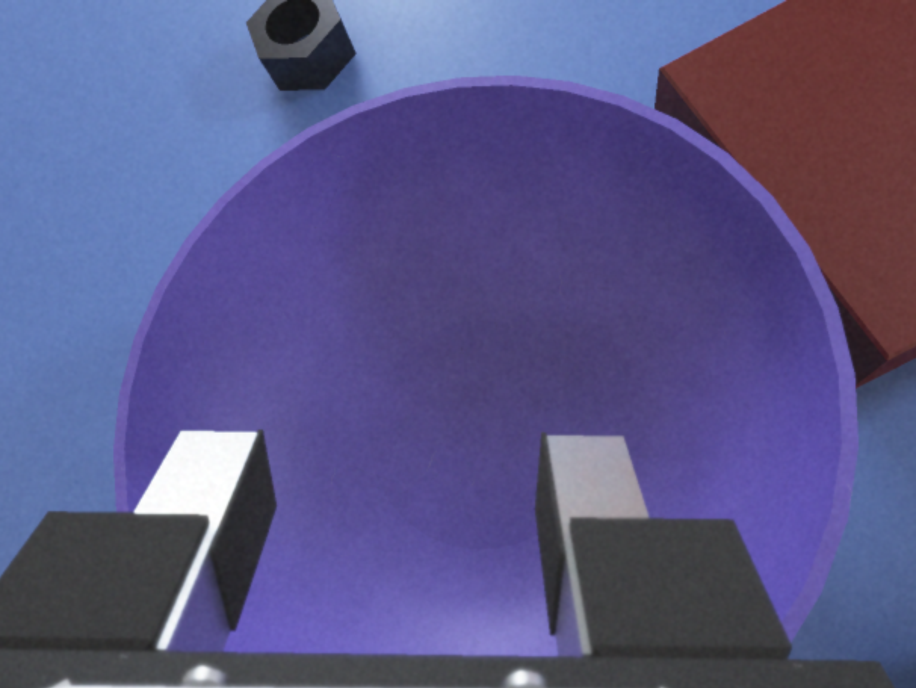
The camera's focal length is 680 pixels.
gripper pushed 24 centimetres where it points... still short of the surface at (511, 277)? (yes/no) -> no
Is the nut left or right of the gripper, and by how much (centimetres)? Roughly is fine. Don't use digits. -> four centimetres left
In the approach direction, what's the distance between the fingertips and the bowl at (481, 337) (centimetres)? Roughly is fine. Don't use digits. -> nine centimetres
